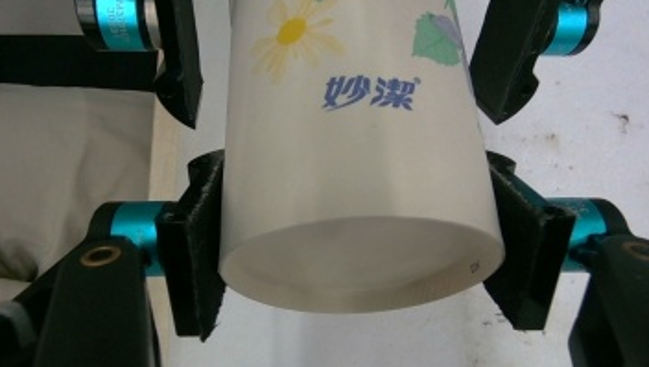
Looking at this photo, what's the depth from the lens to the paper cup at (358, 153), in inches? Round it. 3 in
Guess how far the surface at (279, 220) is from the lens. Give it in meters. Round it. 0.07 m
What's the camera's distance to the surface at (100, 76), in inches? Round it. 17 in
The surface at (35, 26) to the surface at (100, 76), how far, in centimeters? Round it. 83 cm
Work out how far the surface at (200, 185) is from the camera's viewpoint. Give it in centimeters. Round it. 9 cm
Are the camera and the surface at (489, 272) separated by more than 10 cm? No
